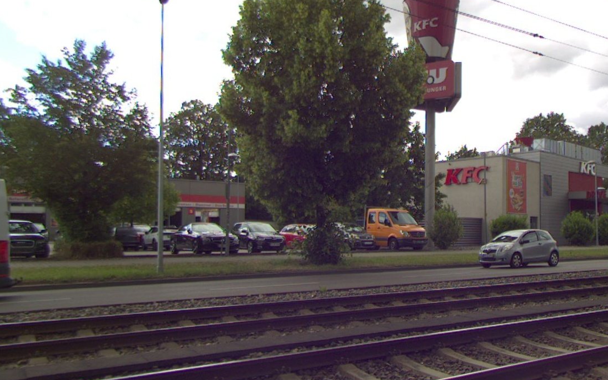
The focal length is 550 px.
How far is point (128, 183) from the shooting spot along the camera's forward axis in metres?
22.2

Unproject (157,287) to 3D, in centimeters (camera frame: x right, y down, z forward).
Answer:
(-340, 221, 1325)

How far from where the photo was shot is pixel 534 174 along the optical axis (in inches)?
1752

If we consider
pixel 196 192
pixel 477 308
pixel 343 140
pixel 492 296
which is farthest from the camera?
pixel 196 192

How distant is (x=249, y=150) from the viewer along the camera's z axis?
781 inches

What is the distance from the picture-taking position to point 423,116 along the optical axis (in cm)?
3274

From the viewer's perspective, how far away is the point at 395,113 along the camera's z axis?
19.7 meters

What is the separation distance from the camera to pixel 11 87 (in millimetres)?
22549

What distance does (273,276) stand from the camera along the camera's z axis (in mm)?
15983

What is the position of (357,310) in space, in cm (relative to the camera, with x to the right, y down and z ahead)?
(82, 174, 814)

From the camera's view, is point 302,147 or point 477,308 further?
point 302,147

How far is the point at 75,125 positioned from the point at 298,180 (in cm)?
974

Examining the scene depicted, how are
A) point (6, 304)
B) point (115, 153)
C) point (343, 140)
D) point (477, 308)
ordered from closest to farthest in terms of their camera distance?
point (477, 308) → point (6, 304) → point (343, 140) → point (115, 153)

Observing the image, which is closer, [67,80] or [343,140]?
[343,140]

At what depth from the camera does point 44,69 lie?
22219mm

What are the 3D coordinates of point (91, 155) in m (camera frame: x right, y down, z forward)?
(-7.92, -1.21, 21.82)

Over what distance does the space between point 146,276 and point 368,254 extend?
9274mm

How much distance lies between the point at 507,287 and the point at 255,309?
19.5 ft

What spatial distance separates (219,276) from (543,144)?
41315 mm

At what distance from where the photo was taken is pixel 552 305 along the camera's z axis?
8371 mm

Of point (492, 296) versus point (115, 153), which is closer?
point (492, 296)

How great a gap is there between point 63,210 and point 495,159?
30.7 metres

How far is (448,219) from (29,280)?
2256 cm
